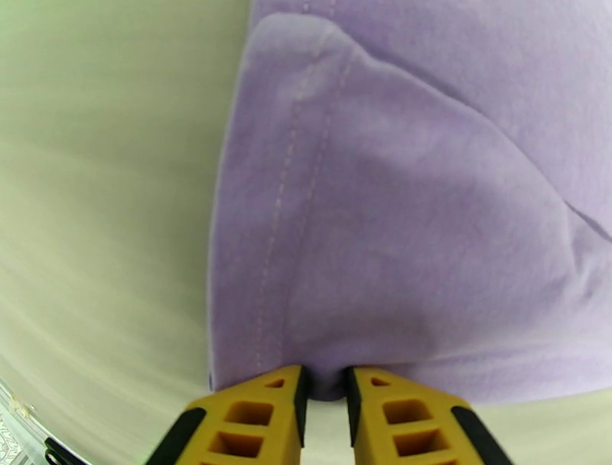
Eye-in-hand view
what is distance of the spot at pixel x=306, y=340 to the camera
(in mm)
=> 82 mm
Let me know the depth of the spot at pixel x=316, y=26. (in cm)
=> 6.0 cm
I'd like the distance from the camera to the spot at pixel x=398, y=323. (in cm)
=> 7.9 cm
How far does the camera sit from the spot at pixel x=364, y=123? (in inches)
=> 2.6 in
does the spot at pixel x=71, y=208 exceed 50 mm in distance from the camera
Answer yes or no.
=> Yes
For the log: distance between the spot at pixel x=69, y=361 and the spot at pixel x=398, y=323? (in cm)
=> 14.3 cm
